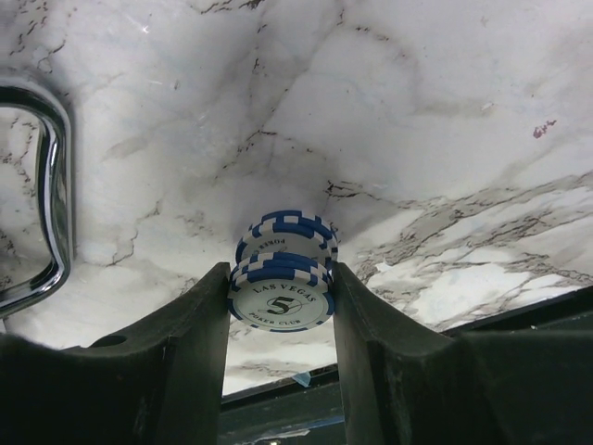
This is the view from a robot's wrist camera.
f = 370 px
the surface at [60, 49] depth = 10.3 centimeters
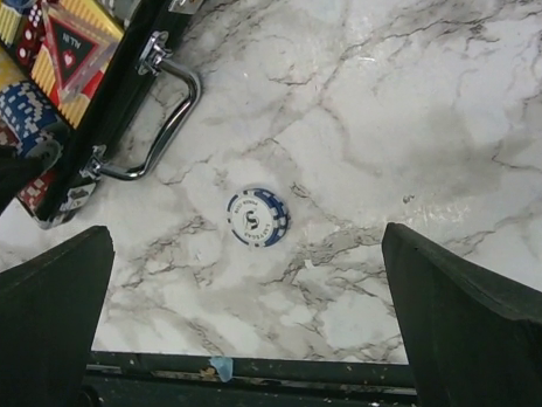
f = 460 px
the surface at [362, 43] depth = 25.3 centimeters
